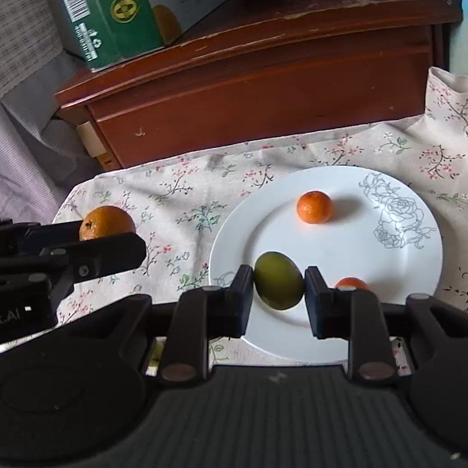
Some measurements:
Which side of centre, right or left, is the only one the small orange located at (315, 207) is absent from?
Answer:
Left.
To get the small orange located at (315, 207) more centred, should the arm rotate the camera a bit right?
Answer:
Yes.
